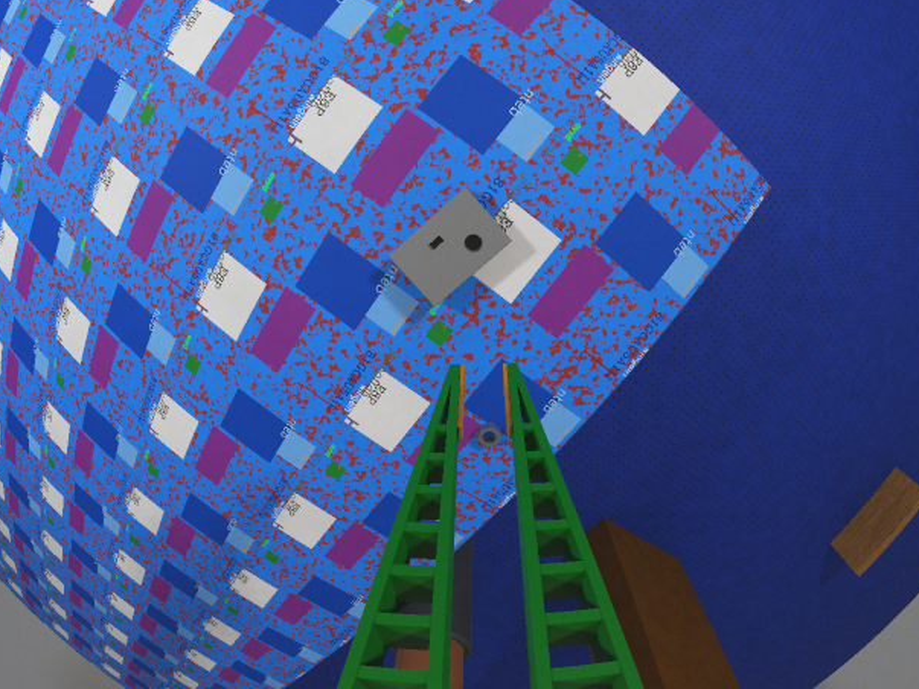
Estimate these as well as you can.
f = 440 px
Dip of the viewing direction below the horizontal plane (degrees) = 71
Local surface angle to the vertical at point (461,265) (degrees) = 90
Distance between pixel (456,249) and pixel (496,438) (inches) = 6
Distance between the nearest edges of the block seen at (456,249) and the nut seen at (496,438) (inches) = 4
